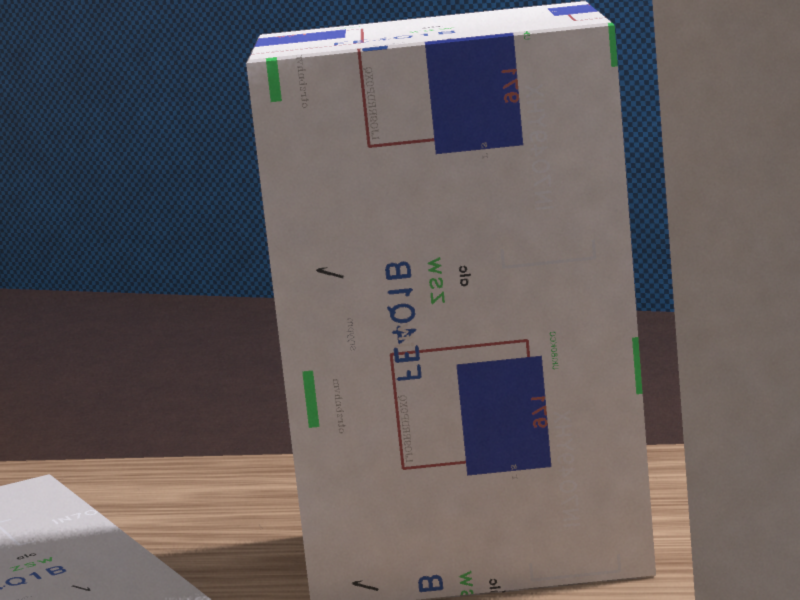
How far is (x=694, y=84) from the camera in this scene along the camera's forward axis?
38.0 centimetres

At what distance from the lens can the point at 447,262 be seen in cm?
55.2

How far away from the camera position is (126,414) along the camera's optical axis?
349.5cm

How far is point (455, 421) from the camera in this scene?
0.56m

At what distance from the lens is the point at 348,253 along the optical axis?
551 millimetres

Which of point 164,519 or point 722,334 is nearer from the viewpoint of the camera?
point 722,334

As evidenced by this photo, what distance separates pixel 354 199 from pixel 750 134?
0.650 feet

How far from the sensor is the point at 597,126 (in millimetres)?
544

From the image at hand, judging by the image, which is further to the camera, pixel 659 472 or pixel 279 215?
pixel 659 472

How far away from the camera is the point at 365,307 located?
1.820ft

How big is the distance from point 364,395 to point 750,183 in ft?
0.70

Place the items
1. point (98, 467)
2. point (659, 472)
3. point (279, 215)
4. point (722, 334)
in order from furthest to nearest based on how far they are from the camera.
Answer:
point (98, 467), point (659, 472), point (279, 215), point (722, 334)

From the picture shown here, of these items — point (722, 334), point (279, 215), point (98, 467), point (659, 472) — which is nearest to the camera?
point (722, 334)

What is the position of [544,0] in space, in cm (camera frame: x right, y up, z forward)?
(27.1, 56.2, 376.3)

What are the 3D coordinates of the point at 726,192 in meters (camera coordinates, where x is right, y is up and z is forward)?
(0.061, 0.020, 0.376)

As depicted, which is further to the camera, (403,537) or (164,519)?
(164,519)

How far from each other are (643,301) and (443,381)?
3.29 meters

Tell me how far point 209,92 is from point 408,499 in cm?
367.7

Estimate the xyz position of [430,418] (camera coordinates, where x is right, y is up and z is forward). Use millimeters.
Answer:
(9, -33, 563)

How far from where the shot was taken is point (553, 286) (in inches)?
21.82

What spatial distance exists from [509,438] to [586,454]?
0.073ft

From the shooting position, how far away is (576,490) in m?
0.57

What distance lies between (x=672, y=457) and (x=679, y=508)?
0.164 ft
